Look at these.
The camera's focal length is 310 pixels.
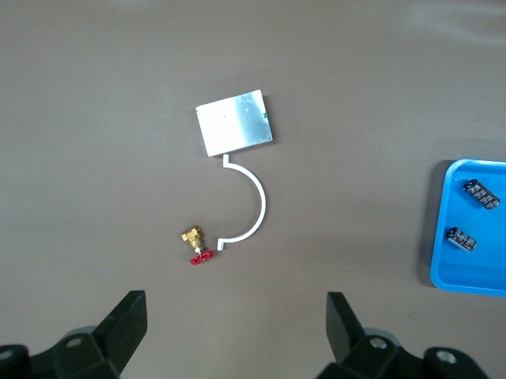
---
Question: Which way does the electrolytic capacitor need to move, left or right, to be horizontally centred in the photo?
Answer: Left

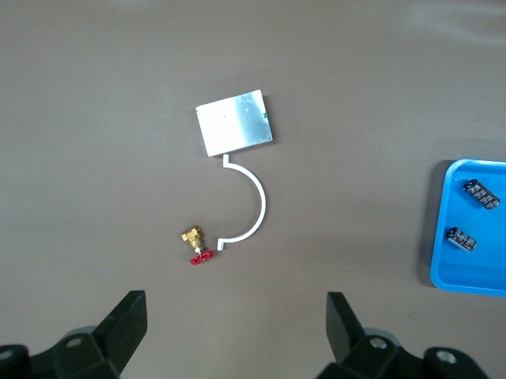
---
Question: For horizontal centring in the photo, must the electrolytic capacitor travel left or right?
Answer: Left

